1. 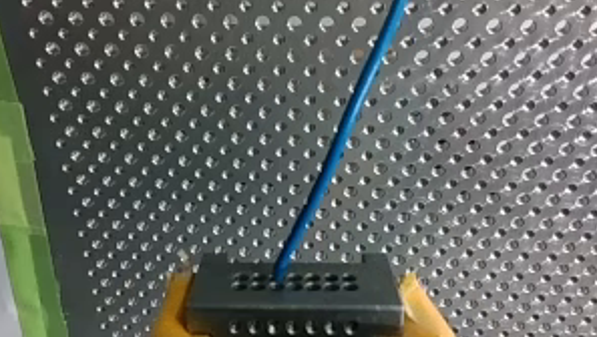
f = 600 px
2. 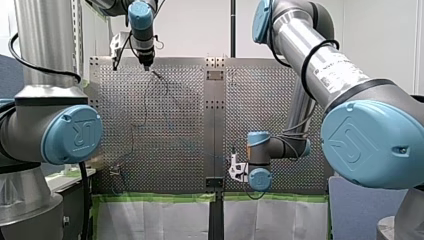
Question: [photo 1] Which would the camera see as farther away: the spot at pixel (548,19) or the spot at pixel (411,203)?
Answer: The spot at pixel (411,203).

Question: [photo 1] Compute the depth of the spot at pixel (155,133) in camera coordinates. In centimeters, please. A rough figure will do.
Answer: About 43 cm.

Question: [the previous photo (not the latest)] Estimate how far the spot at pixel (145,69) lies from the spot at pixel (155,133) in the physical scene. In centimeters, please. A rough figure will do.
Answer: About 5 cm.

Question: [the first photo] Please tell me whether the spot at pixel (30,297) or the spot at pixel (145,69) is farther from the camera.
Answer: The spot at pixel (30,297).

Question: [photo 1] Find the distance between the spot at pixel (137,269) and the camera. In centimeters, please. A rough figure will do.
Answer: About 49 cm.

